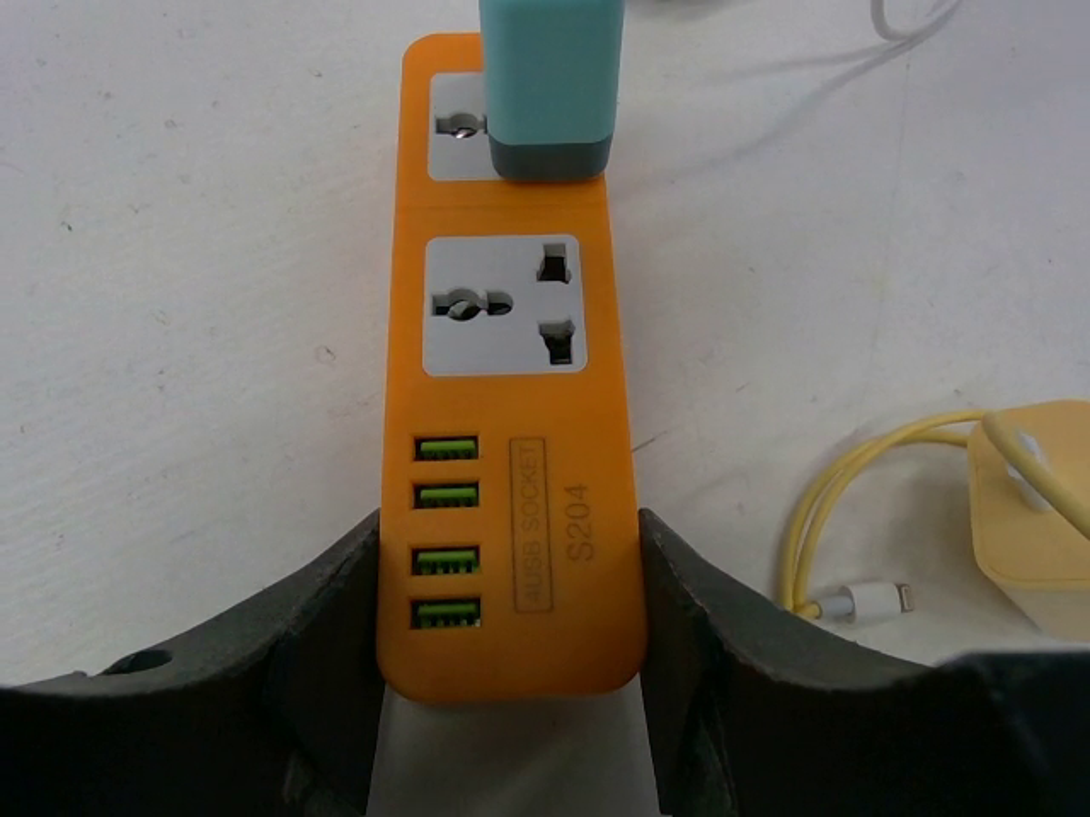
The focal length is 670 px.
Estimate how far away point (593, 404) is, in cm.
13.1
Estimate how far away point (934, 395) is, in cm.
18.6
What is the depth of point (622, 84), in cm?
21.2
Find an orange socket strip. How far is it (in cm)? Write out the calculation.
Location: (510, 341)
Edges: (389, 368), (622, 368)
Apparent size = 622 - 389 = 233 px
Actual size ≈ 4.7 cm
Distance from the camera = focal length × actual size / apparent size = 670 × 4.7 / 233 = 13.5 cm
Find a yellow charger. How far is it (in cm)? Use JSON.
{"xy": [1031, 511], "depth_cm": 14.4}
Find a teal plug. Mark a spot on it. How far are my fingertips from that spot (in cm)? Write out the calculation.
Where the fingertips would meet: at (519, 523), depth ≈ 14.8 cm
Teal plug: at (547, 85), depth ≈ 12.8 cm
Forward = object depth - fingertip depth = 12.8 - 14.8 = -2.0 cm
Right of the fingertips ≈ 0.6 cm
Down from the fingertips ≈ -8.8 cm
Total distance = √(forward² + right² + down²) = √((-2.0)² + 0.6² + (-8.8)²) = 9.0 cm
